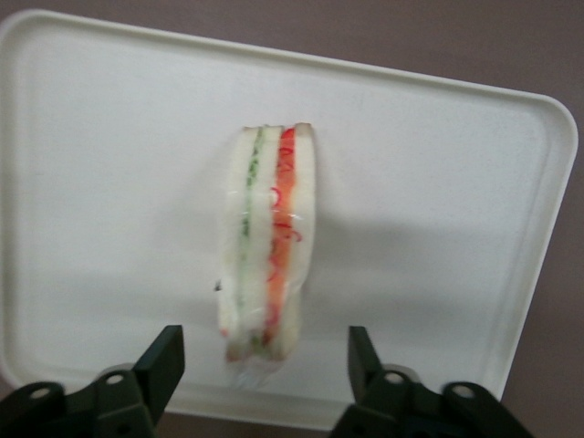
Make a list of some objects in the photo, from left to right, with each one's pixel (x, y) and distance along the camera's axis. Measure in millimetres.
1. wrapped sandwich: [269, 224], 184 mm
2. white tray: [440, 199], 253 mm

